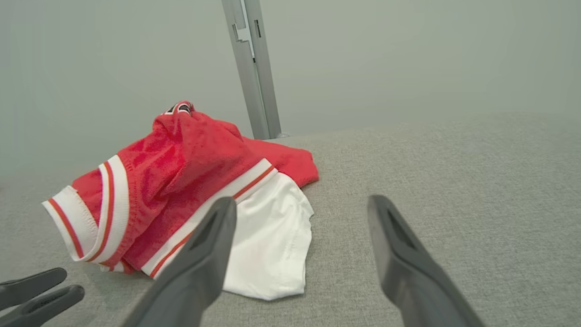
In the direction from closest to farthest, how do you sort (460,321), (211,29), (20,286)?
(460,321), (20,286), (211,29)

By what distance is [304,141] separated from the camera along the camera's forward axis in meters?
0.477

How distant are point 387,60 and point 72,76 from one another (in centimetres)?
72.7

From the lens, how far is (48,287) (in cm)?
21.6

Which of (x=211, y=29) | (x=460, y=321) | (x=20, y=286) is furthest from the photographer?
(x=211, y=29)

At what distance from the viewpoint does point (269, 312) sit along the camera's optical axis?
0.742 ft

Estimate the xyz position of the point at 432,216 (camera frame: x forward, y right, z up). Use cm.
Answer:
(28.7, 12.3, -4.7)

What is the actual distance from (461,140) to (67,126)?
0.886m

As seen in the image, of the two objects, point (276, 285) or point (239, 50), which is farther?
point (239, 50)

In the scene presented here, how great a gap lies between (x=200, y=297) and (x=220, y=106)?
2.479 ft

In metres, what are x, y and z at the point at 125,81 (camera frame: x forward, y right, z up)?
(0.778, -0.384, 0.192)

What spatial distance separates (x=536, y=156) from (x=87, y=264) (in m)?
0.465

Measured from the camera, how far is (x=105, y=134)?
33.15 inches

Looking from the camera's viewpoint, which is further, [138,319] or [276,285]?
[276,285]

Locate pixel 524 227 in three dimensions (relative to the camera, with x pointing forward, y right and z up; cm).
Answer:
(26.3, 18.9, -5.2)

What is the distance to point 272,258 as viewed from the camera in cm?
24.9

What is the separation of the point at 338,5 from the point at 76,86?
2.071ft

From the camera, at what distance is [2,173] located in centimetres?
90.2

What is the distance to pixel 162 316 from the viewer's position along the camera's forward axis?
2.61 inches

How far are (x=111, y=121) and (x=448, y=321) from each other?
2.977 ft

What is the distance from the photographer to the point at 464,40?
2.364ft

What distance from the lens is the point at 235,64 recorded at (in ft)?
2.479
